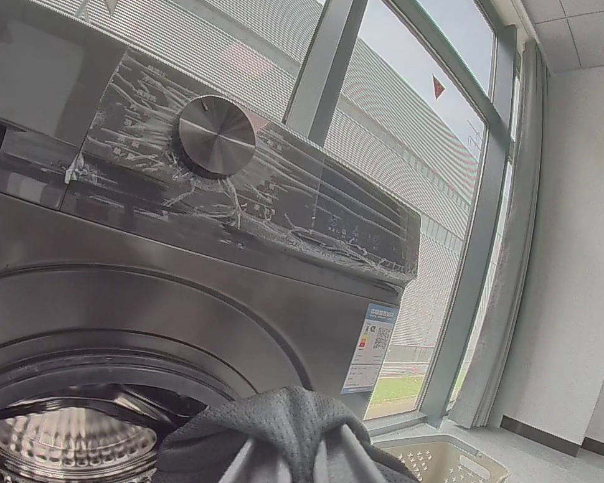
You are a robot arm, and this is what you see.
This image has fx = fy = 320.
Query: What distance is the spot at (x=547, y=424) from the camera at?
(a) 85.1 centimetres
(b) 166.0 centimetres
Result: (b) 166.0 centimetres
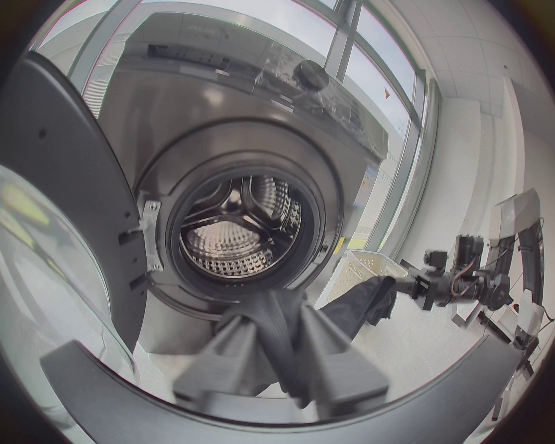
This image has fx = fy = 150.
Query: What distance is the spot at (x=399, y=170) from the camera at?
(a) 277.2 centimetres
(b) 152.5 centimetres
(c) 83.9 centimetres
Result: (b) 152.5 centimetres
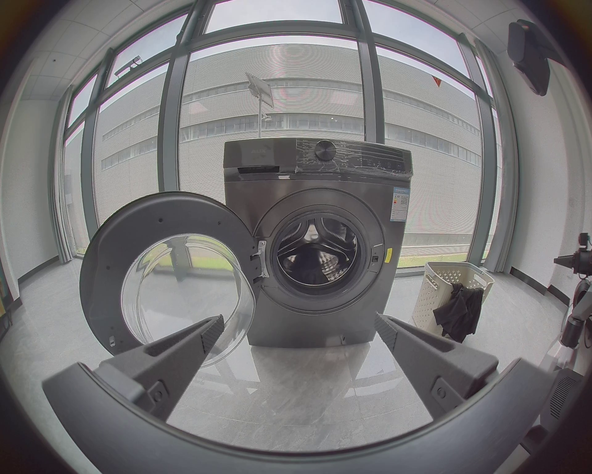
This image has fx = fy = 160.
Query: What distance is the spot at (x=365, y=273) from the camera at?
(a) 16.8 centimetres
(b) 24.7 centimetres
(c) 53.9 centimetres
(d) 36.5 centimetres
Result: (c) 53.9 centimetres
